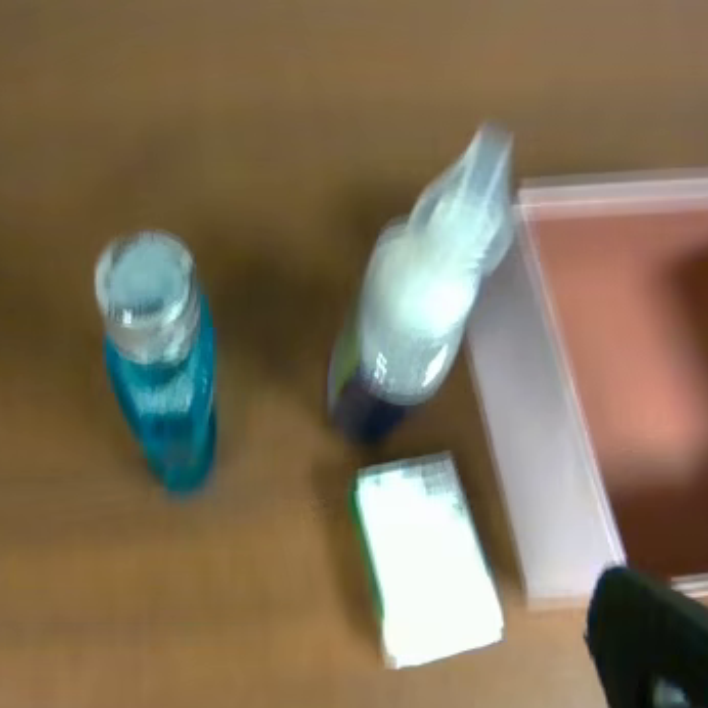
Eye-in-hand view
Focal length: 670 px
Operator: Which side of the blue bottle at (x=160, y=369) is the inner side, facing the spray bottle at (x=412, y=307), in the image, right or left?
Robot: right
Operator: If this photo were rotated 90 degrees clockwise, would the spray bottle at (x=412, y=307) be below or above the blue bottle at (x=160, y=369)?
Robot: below
